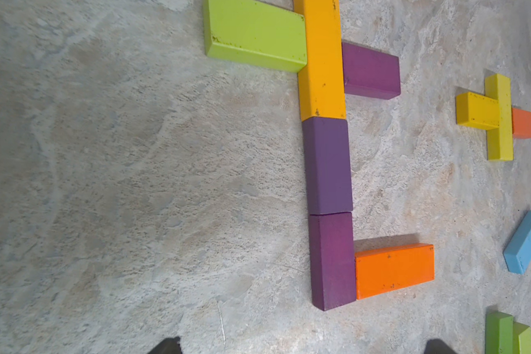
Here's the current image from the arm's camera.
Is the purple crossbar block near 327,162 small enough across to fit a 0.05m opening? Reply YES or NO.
YES.

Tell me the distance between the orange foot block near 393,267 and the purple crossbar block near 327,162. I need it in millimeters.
Around 93mm.

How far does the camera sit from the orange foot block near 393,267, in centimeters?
Around 20.7cm.

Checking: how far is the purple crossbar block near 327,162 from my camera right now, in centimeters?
Around 17.9cm.

